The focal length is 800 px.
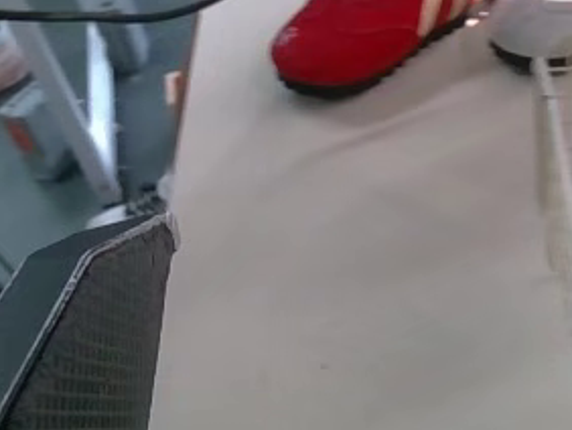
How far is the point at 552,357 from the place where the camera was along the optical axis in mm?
298

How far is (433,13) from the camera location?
444 millimetres

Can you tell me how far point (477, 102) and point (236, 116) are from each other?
0.456 ft

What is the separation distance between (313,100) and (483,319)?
0.190m

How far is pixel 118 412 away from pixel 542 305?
0.870ft

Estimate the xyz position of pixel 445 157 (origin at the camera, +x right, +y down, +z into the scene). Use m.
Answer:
(0.082, -0.030, 0.400)

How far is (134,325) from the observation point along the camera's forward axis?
0.088m

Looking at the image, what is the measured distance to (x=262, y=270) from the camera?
0.370 m

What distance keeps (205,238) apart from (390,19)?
160mm

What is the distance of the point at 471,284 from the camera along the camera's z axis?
13.18 inches

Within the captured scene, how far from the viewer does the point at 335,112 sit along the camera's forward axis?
44.7 centimetres

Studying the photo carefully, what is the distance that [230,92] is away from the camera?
484 mm

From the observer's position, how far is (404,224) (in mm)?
371

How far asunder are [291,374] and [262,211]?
0.102 m

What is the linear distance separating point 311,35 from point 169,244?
35.3cm

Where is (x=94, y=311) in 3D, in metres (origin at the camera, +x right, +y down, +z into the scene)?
(-0.018, 0.009, 0.077)

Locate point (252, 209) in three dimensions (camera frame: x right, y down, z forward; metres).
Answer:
(-0.016, -0.003, 0.403)

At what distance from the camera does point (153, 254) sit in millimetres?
96
